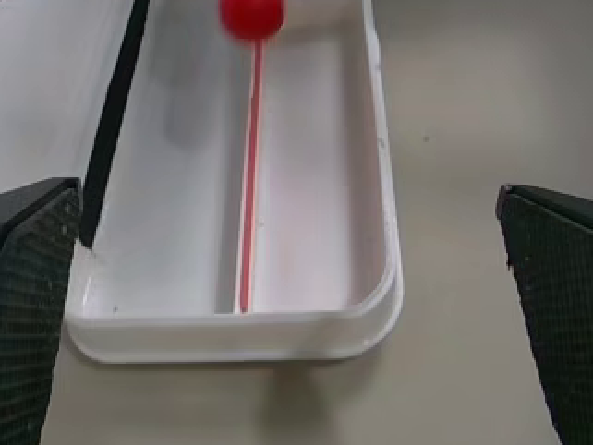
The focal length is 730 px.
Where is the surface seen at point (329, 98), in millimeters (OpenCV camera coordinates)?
(10, -40, 234)

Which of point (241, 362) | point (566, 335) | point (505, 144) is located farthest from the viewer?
point (505, 144)

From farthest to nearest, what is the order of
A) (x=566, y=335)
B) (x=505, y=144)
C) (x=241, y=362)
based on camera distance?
(x=505, y=144), (x=241, y=362), (x=566, y=335)

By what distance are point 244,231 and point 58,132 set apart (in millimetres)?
63

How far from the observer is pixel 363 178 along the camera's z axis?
21.3 cm

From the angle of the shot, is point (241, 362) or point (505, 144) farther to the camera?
point (505, 144)

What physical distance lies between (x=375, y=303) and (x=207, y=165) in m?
0.07

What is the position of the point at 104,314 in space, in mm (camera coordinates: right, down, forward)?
(-50, 24, 188)

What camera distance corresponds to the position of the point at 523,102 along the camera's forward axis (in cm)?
22.9

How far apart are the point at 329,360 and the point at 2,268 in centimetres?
11.9

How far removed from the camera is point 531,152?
0.22m

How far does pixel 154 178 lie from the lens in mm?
218

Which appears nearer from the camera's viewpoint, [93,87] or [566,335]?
[566,335]

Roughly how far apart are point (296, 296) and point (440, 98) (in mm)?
86

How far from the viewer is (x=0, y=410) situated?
0.07m

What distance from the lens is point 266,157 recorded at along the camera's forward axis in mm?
220

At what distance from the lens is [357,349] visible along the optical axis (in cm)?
18.1

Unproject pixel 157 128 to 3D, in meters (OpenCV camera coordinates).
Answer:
(-0.045, -0.030, 0.232)

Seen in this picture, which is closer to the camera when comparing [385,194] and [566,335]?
[566,335]

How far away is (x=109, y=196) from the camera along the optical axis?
0.705 feet

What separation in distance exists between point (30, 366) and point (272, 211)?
12.8cm

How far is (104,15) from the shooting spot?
246 mm

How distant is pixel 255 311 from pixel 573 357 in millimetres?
109
